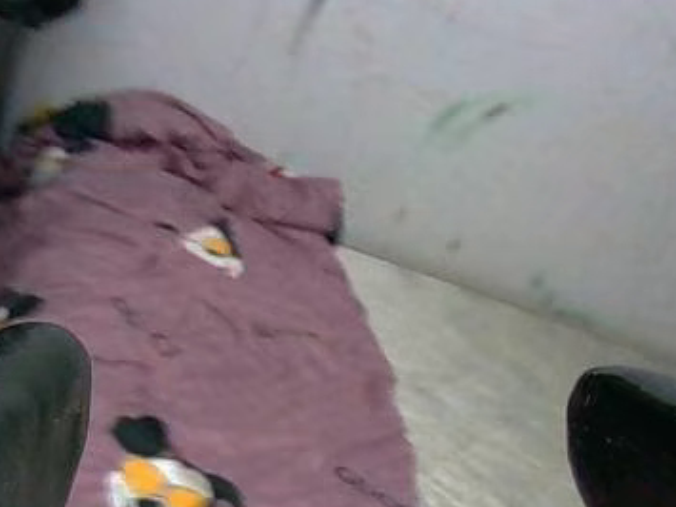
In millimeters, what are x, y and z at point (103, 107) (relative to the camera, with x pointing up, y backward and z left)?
(215, -1150, 349)

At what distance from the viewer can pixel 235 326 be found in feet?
2.858

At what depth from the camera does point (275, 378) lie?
0.820 meters

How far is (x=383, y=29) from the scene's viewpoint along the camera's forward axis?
1.254m

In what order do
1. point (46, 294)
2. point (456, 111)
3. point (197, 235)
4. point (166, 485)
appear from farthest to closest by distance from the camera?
point (456, 111) > point (197, 235) > point (46, 294) > point (166, 485)

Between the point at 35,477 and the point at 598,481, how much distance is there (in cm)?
6.7

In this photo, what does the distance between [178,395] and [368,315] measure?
466 millimetres

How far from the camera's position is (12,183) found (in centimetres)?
111.3

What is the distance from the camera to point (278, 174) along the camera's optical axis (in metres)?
1.257

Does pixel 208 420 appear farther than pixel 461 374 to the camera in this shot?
No

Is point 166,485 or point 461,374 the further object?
point 461,374

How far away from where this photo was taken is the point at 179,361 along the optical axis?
0.773 metres

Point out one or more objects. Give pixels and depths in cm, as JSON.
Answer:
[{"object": "blanket", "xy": [223, 500], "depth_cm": 62.2}]

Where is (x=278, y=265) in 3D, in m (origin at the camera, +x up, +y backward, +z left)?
(-0.018, -1.050, 0.081)

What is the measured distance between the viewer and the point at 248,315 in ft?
2.968

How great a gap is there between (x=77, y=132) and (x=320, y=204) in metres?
0.379

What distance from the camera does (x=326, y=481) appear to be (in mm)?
702

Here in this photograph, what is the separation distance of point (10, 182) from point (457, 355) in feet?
2.324
